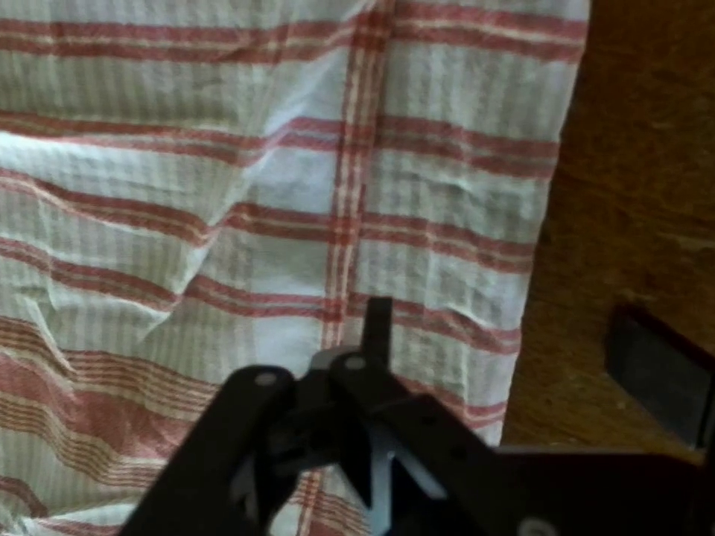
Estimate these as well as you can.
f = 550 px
Query: What distance is pixel x=634, y=73 from the camera at in meters? Leave out the unit.
Result: 0.13
Query: From this vantage point, how far off is pixel x=584, y=330 in meters? Leave out the unit.
Result: 0.16
Query: How far away does pixel x=109, y=289 sit from the point where this was shot in meters? Leave out the unit.
Result: 0.21
Query: how much further is pixel x=362, y=313 than pixel x=255, y=512 from the cam
I need it in meters. Leave out the unit.
Result: 0.08
